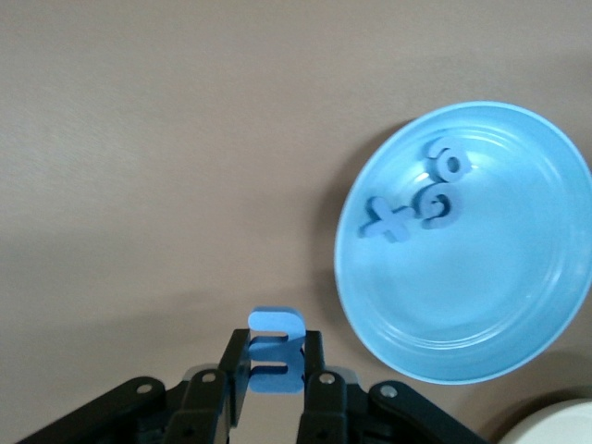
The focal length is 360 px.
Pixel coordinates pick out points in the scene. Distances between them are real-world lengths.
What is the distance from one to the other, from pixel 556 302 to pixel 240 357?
25.2 centimetres

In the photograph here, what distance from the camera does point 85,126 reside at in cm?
22.0

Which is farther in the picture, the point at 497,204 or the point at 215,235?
the point at 497,204

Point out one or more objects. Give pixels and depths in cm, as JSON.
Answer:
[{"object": "blue plate", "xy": [518, 314], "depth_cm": 27.5}]

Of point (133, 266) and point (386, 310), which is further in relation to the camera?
point (386, 310)

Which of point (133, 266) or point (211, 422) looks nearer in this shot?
point (211, 422)

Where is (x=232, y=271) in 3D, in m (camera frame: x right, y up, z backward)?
(-0.046, -0.031, -0.247)

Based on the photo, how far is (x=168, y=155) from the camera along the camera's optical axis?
0.230m

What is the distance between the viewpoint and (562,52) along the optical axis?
260 millimetres

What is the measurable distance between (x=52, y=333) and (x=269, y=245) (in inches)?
6.09

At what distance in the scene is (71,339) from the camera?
23.8 centimetres

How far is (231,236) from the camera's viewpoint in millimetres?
244

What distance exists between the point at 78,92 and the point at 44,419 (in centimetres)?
21.8

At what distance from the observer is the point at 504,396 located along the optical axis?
0.974ft

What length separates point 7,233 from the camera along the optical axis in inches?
8.76

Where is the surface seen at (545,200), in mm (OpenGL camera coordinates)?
(183, 19, -263)

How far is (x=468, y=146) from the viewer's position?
0.823 ft

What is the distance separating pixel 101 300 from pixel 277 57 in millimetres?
197
